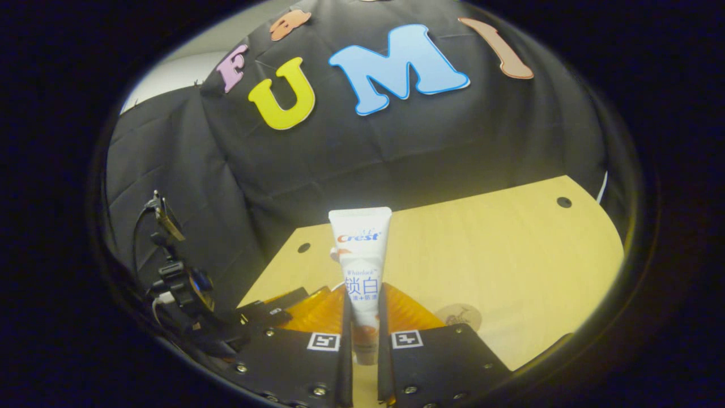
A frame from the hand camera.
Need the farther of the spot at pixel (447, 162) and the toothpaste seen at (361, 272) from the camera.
The spot at pixel (447, 162) is further away.
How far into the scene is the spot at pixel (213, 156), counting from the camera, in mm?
The spot at pixel (213, 156) sits about 732 mm away.
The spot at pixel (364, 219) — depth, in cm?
I'd estimate 10.7 cm.
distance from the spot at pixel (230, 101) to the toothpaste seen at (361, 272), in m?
I'd say 1.087 m.
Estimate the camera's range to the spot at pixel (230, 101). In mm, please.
Somewhere near 587 mm.
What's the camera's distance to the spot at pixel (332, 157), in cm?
Close to 66.9 cm.
